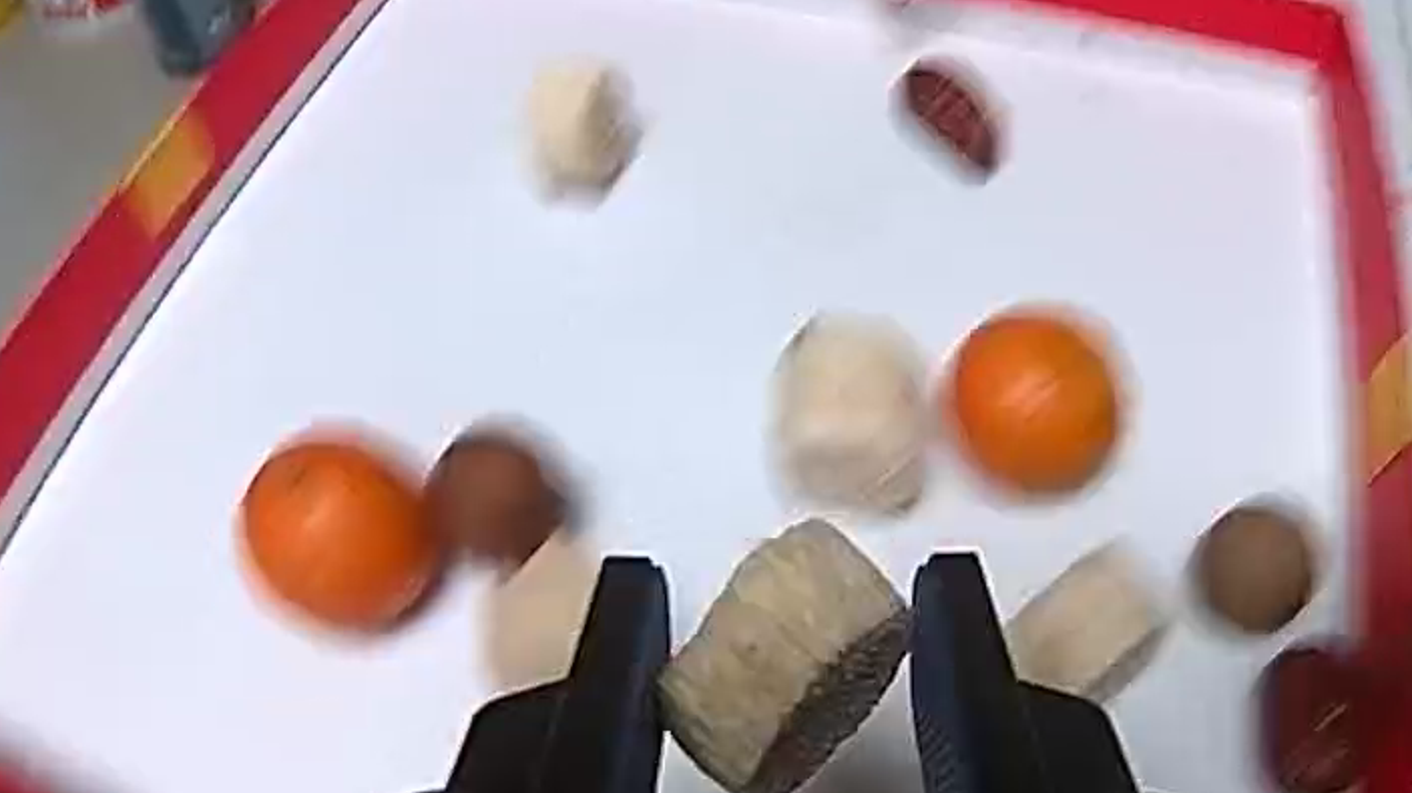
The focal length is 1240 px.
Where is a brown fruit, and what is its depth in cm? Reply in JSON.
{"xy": [497, 508], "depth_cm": 19.3}
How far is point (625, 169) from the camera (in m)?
0.28
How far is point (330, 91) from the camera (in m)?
0.30
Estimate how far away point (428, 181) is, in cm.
27.6
